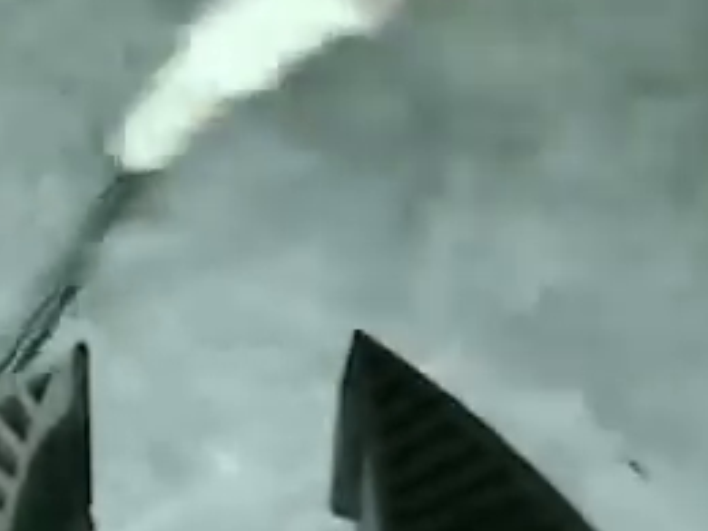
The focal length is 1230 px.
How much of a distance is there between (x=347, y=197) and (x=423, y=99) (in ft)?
0.051

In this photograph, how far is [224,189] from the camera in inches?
5.97

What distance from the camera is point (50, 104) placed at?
152 millimetres

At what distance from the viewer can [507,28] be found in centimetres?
13.7

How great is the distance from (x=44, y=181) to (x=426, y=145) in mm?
50

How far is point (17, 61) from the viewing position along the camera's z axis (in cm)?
15.1

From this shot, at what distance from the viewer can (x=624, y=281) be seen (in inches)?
5.75

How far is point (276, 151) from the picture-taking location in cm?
14.8

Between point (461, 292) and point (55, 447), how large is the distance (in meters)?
0.057

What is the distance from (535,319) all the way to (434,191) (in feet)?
0.064

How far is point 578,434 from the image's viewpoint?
15.4cm

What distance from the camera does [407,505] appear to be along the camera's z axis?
10.5 cm

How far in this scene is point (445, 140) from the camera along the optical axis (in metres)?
0.144

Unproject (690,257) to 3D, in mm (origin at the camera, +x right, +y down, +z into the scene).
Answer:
(38, -1, 143)

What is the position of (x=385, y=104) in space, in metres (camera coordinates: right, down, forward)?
(0.004, -0.019, 0.143)

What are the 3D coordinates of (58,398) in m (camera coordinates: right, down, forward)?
(-0.029, 0.013, 0.117)
